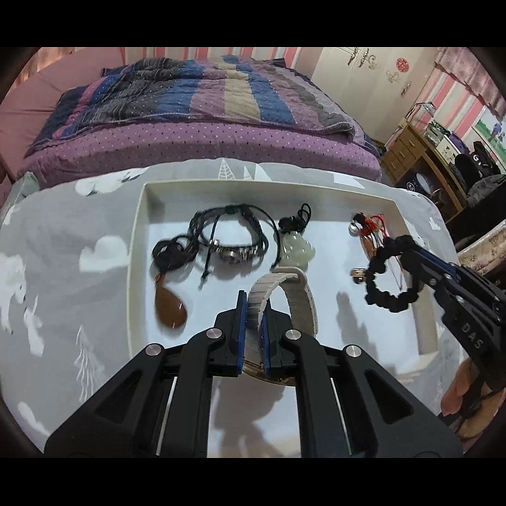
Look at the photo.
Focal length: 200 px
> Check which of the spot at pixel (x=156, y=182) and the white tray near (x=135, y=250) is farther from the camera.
The spot at pixel (x=156, y=182).
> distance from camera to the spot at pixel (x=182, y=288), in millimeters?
Approximately 153 millimetres.
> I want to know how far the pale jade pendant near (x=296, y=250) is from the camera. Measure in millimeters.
Approximately 181 millimetres.
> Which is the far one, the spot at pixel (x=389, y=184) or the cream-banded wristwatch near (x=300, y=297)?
The spot at pixel (x=389, y=184).
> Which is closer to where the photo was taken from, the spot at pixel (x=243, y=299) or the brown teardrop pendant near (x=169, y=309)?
The spot at pixel (x=243, y=299).
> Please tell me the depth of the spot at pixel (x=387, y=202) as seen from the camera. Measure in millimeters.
Approximately 230 millimetres.
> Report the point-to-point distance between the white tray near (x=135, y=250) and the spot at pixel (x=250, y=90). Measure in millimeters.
Approximately 1152 millimetres.
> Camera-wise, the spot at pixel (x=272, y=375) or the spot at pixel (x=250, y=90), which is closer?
The spot at pixel (x=272, y=375).
